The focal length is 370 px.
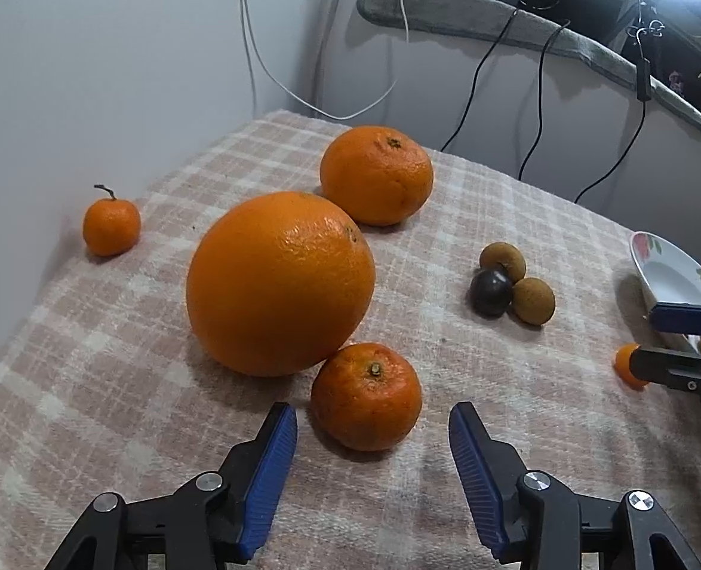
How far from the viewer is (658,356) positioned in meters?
0.128

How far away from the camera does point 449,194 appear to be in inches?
11.18

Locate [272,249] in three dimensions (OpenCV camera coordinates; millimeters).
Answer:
(-22, -10, 103)

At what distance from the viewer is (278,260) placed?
0.335 ft

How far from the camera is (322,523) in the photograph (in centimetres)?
10.2

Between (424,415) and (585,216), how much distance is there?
0.308 m

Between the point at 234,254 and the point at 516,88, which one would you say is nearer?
the point at 234,254

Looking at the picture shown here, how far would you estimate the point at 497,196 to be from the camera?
11.66 inches

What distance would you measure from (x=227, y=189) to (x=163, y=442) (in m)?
0.182

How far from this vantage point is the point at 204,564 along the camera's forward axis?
4.7 centimetres

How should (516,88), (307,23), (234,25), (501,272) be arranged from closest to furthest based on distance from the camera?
(501,272) < (234,25) < (307,23) < (516,88)

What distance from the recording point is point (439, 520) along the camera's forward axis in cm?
10.7

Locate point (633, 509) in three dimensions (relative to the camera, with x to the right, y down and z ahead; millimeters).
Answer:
(60, 47, 49)

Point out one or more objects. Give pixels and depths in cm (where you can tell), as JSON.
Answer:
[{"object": "woven checked cloth", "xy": [499, 397], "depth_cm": 15.0}, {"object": "flowered bowl", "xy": [670, 277], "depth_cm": 24.6}, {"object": "dimpled round mandarin", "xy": [365, 395], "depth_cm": 11.3}, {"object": "checked counter", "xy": [420, 526], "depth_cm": 10.4}, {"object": "tiny orange fruit", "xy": [626, 364]}, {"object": "big pebbly orange", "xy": [280, 283], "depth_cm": 10.2}]

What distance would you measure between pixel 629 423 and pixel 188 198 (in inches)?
12.06

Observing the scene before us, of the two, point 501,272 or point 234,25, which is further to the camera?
point 234,25

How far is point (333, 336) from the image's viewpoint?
118 millimetres

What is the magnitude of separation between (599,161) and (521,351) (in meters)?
0.461
